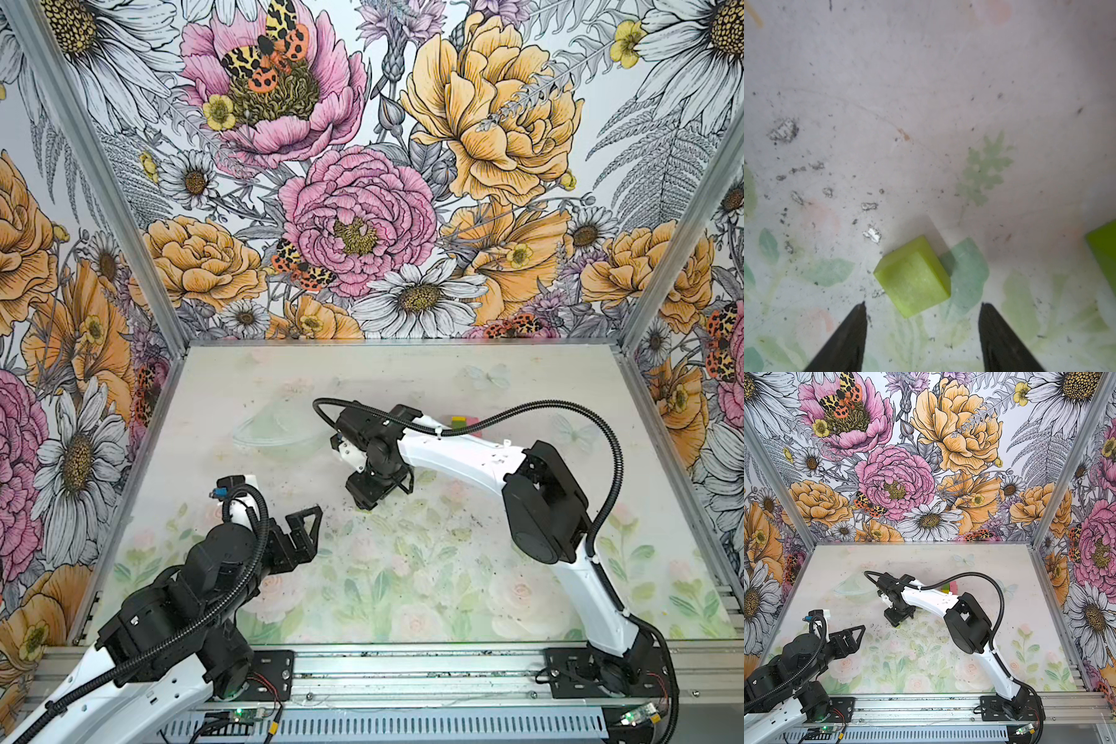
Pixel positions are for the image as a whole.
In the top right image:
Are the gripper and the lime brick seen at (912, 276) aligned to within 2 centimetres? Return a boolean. true
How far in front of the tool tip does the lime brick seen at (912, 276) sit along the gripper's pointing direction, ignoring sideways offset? approx. 16 millimetres
